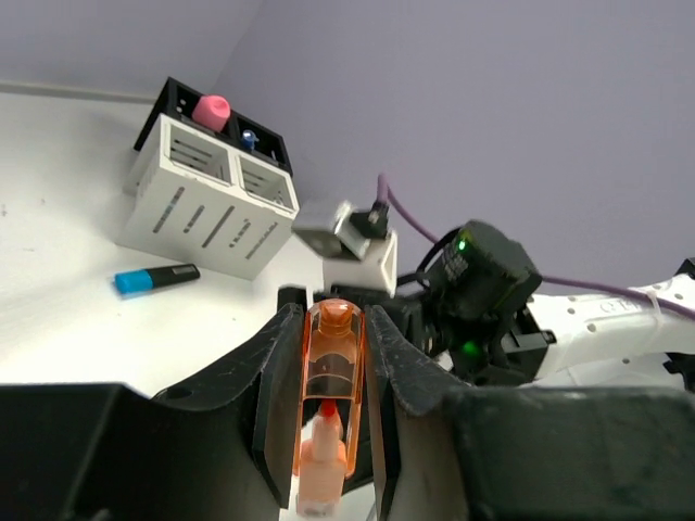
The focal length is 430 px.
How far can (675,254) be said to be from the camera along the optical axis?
2.049ft

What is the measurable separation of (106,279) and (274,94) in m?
0.54

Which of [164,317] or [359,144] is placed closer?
[164,317]

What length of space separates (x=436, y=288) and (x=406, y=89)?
52.4 centimetres

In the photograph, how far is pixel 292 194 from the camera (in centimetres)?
58.5

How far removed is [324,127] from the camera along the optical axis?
0.82 m

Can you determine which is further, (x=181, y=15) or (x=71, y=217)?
(x=181, y=15)

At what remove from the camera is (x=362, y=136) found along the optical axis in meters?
0.79

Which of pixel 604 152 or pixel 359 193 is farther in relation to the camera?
pixel 359 193

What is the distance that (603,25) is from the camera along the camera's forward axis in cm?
59.4

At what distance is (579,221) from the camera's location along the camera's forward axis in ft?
2.20

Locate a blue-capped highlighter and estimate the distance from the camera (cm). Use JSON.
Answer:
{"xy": [155, 280], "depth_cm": 48.7}

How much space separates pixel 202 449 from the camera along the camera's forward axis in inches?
2.08

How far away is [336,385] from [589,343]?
0.32 meters

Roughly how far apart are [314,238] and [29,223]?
0.36 metres

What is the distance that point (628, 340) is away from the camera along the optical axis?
15.13 inches

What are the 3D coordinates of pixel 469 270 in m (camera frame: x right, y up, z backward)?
(0.085, -0.003, -0.303)

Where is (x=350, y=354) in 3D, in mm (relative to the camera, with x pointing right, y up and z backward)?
(0, -29, -139)
